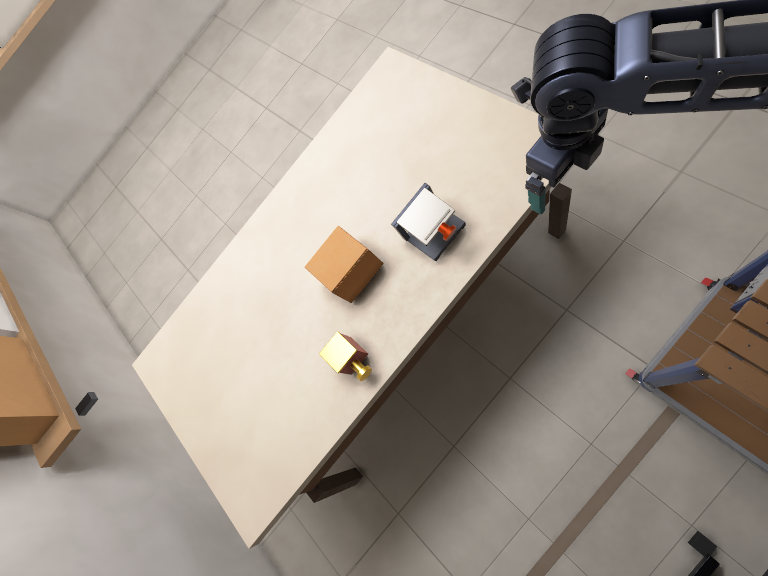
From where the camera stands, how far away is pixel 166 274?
2.909 metres

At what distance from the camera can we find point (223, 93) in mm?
3226

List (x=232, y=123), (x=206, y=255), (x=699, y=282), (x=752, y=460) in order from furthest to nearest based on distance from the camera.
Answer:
(x=232, y=123)
(x=206, y=255)
(x=699, y=282)
(x=752, y=460)

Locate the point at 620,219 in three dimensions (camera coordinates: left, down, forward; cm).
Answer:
(-113.3, -32.8, 192.9)

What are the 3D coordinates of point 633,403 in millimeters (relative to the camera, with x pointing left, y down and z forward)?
(-1063, 492, 1716)

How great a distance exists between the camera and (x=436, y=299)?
50.98 inches

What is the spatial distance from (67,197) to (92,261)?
2.734ft

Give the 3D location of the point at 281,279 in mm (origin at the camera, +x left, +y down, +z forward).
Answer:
(390, -32, 1532)

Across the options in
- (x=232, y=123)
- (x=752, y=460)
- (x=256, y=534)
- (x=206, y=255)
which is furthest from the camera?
(x=232, y=123)

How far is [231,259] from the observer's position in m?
1.647

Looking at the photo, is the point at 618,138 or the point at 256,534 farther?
the point at 618,138

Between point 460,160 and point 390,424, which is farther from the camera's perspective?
point 390,424

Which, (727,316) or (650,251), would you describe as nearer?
(727,316)

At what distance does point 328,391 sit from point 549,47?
115.6 centimetres

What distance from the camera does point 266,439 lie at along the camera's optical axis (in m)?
1.375

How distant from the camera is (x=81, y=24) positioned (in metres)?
2.988

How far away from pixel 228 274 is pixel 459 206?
3.124 ft

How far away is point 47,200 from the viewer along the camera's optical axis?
349.4 cm

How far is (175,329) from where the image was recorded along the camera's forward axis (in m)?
1.653

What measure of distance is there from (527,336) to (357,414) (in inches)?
40.39

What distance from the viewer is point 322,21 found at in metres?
3.041

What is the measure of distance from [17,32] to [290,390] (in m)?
3.019

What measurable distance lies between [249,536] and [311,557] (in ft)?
2.954
